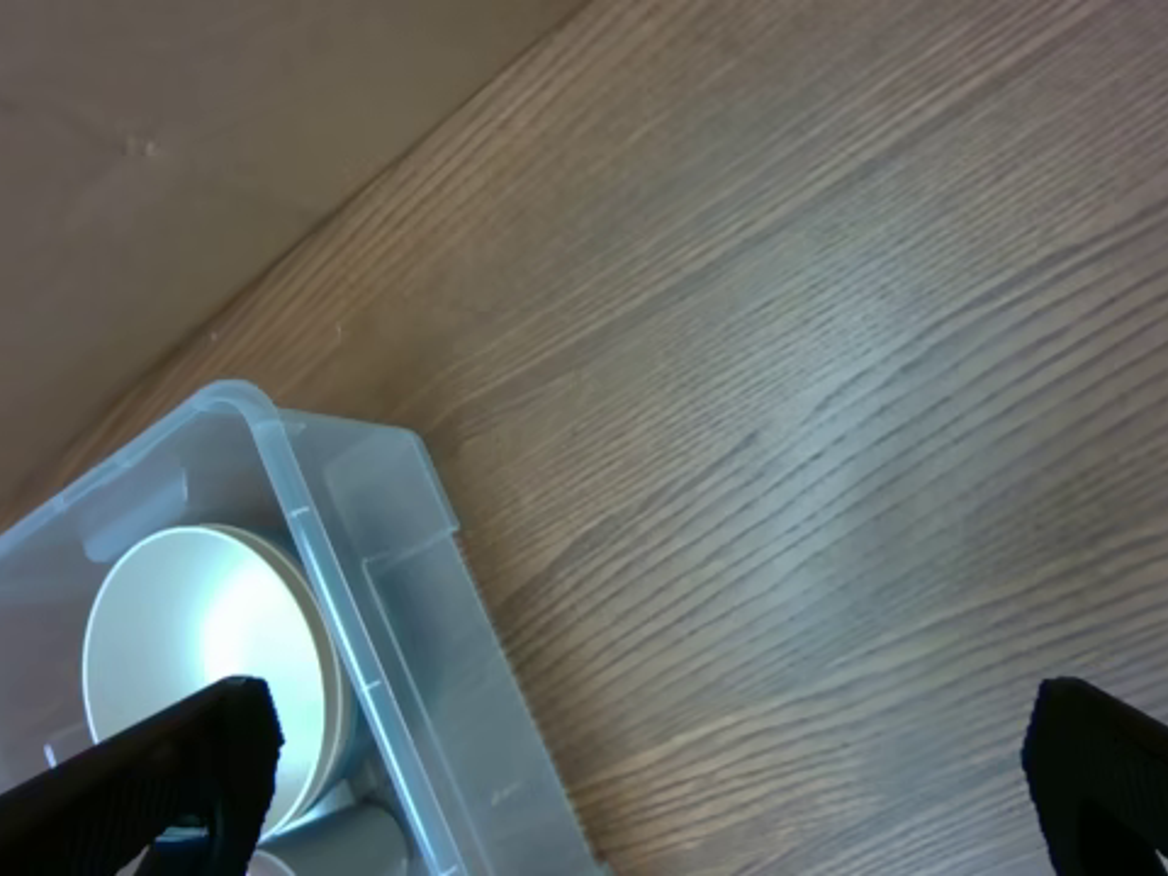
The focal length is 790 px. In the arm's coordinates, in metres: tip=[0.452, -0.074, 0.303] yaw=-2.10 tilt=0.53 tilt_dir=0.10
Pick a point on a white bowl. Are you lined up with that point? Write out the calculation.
White bowl: at (205, 616)
Where the gripper would land: (848, 503)
Gap right in the image: about -0.345 m
Gap up in the image: about -0.073 m
Image right, in the arm's axes = (cos(yaw), sin(yaw)) = (cos(-2.10), sin(-2.10)) = (-0.505, -0.863)
Image up, in the arm's axes = (-sin(yaw), cos(yaw)) = (0.863, -0.505)
Move = gap right * image right + gap up * image up = -0.345 * (-0.505, -0.863) + (-0.073) * (0.863, -0.505) = (0.111, 0.335) m
Target = tip + move = (0.452, -0.074) + (0.111, 0.335) = (0.563, 0.261) m
Length of the move = sqrt(0.111^2 + 0.335^2) = 0.353 m
Lined up (within 0.02 m)? 0.353 >= 0.02, so no
